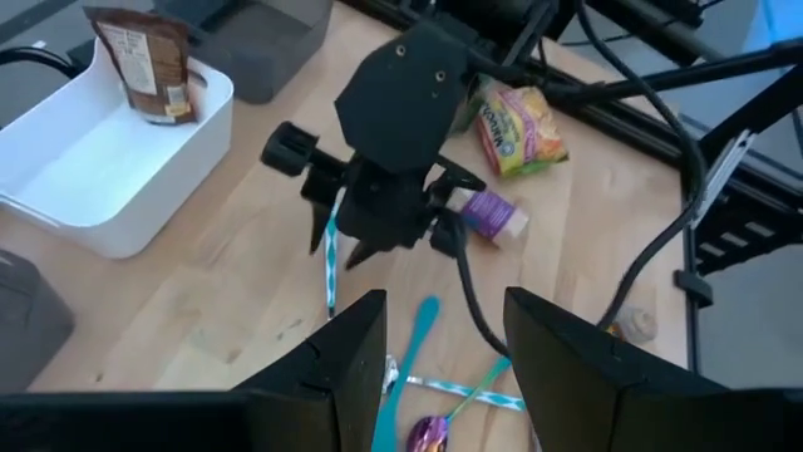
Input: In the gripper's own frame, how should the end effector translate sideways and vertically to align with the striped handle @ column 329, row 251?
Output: left by 89 millimeters, down by 109 millimeters
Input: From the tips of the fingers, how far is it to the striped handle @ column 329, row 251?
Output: 324 millimeters
